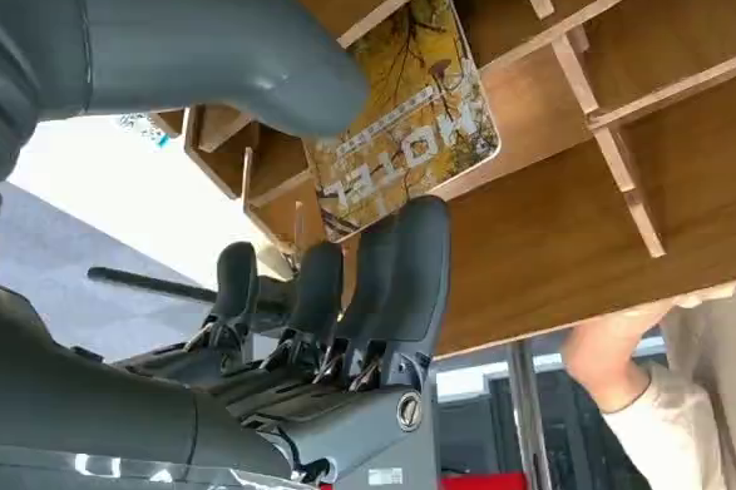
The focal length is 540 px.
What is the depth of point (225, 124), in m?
0.152
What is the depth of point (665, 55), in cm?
12.2
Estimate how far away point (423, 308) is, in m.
0.139
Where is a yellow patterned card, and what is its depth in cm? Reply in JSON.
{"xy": [421, 135], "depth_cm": 13.4}
